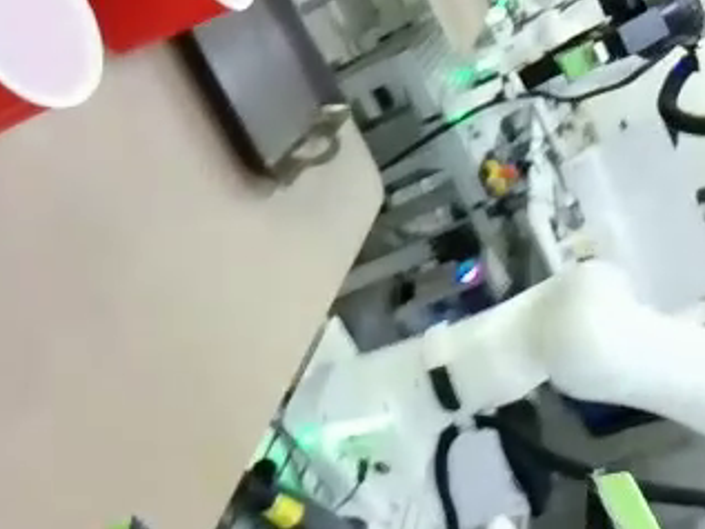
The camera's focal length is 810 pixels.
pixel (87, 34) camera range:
38.2 cm.
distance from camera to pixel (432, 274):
289.0 cm.
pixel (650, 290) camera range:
233.7 cm.
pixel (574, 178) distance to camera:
252.5 cm.
